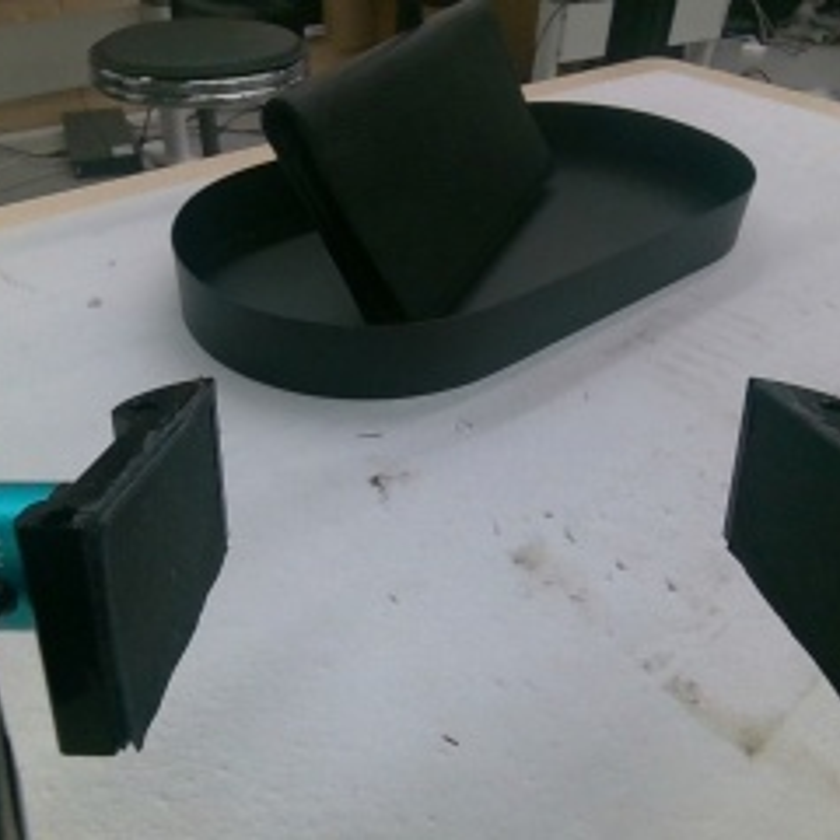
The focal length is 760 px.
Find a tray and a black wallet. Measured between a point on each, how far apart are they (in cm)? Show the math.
Tray: at (638, 215), depth ~ 39.2 cm
Black wallet: at (411, 148), depth ~ 29.5 cm
Gap across the image ~ 11.8 cm
Depth gap = 39.2 - 29.5 = 9.7 cm
Distance = sqrt(gap across the image**2 + depth gap**2) = sqrt(11.8**2 + 9.7**2) = 15.3 cm
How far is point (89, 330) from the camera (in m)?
0.291
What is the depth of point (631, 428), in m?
0.255
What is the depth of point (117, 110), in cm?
214.7
